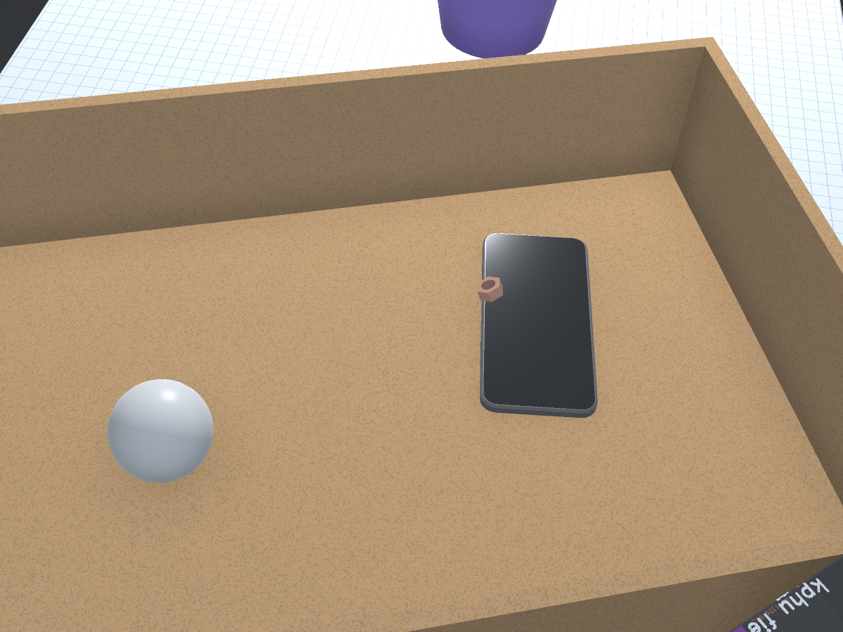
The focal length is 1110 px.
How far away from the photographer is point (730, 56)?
976 mm

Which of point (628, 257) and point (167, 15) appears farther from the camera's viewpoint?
point (167, 15)

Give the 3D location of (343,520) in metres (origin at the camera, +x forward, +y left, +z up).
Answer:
(0.658, 0.047, -0.122)

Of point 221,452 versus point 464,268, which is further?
point 464,268

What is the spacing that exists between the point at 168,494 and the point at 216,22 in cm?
48.5

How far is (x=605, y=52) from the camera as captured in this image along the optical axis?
30.45 inches

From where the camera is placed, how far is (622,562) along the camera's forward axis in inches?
25.49

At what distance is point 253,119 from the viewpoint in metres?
0.750

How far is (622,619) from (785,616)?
138 millimetres

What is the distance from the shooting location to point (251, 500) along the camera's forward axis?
26.17 inches

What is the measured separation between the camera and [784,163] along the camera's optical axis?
70.4 cm

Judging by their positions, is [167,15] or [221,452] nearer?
[221,452]

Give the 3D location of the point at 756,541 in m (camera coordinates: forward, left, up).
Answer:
(0.660, -0.200, -0.135)

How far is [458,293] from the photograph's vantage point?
779 millimetres

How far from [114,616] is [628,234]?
44.8 centimetres

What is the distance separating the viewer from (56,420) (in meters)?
0.696

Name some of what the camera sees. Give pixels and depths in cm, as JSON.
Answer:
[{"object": "ball", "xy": [160, 430], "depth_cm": 62.8}, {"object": "phone", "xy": [537, 328], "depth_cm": 75.0}]

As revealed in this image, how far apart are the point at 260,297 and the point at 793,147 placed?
1.480ft
